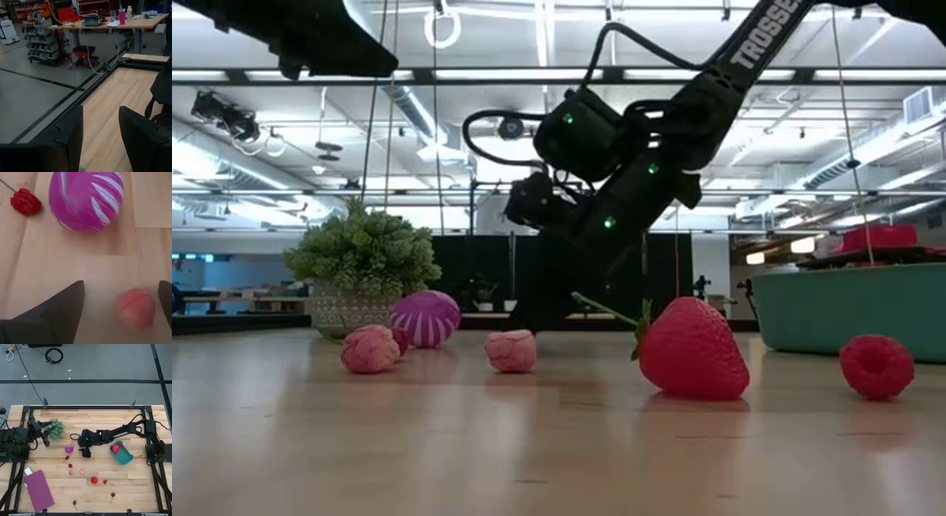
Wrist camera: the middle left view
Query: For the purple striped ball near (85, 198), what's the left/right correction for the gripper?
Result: Left 2.5 cm.
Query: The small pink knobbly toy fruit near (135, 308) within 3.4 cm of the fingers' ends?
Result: Yes.
